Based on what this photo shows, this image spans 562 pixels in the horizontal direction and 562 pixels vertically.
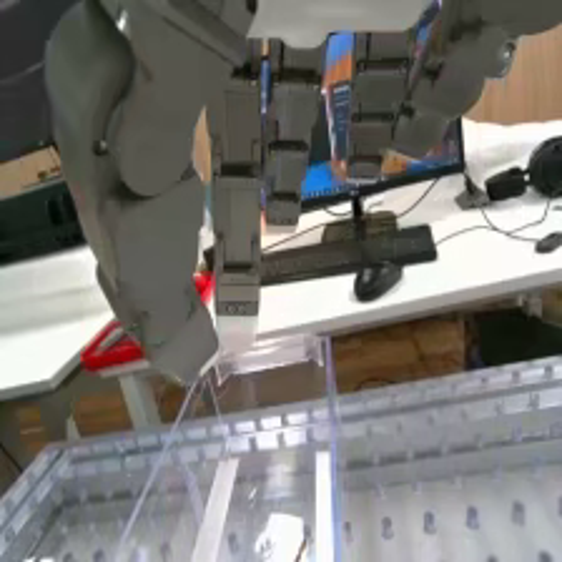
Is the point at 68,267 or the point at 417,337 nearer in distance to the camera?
the point at 68,267

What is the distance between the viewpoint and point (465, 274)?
0.603 m

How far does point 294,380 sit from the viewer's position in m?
0.286

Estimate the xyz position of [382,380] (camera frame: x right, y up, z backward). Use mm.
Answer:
(479, -371, -1681)

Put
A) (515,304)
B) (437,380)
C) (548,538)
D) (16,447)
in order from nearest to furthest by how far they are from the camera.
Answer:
(548,538)
(437,380)
(515,304)
(16,447)

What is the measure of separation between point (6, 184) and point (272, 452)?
2.787 meters

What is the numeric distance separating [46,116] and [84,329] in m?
0.513

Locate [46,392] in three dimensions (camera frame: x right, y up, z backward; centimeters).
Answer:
(-47.9, -17.1, -68.5)

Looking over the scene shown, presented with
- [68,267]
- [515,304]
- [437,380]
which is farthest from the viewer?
[515,304]

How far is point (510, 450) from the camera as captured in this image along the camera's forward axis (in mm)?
241

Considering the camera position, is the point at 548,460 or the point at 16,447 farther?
the point at 16,447

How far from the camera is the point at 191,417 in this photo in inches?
10.37

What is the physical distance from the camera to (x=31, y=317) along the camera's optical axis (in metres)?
0.987

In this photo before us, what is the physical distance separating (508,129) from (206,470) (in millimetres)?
993

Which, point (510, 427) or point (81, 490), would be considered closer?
point (510, 427)

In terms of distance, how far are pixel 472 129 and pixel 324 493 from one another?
904 millimetres

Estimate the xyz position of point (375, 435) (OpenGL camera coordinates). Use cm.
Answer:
(7.2, -9.3, -27.3)

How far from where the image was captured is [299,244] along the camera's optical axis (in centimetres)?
99.0

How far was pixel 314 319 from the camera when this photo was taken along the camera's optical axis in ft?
1.989

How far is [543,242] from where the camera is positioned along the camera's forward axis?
60.8 centimetres

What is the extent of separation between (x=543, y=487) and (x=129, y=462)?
1.067 ft

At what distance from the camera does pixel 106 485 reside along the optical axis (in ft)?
1.000

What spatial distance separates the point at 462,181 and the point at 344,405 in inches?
38.77
